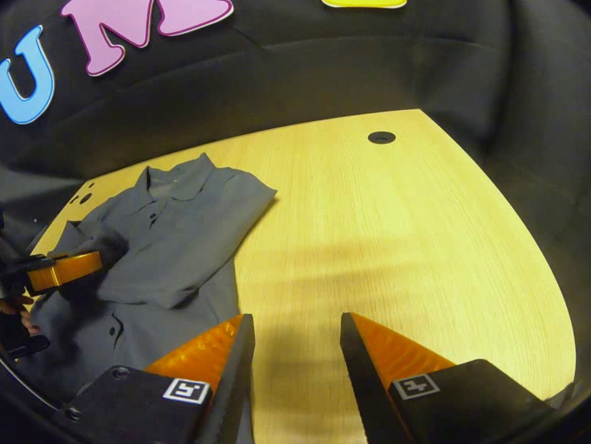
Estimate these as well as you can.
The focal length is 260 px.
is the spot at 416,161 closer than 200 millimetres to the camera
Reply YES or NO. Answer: NO
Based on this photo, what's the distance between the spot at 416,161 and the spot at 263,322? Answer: 350 millimetres
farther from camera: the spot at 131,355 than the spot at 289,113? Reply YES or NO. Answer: NO
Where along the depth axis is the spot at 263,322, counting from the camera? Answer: 242 millimetres
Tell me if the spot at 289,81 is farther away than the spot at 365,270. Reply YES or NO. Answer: YES
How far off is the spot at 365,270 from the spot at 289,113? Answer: 449 millimetres
